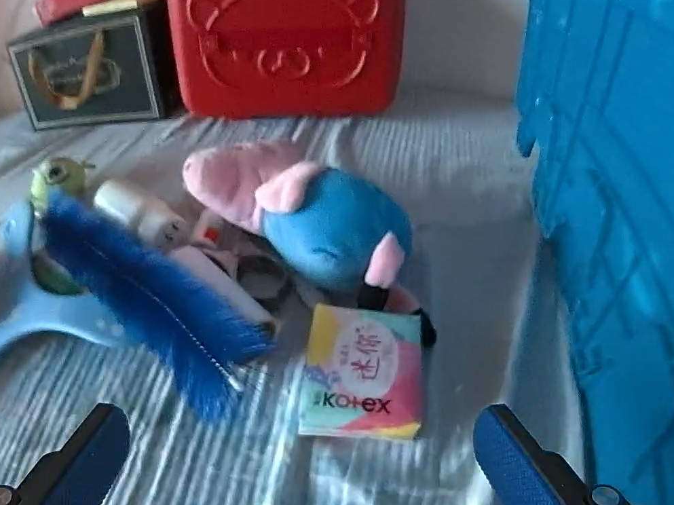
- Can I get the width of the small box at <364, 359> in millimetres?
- 74mm
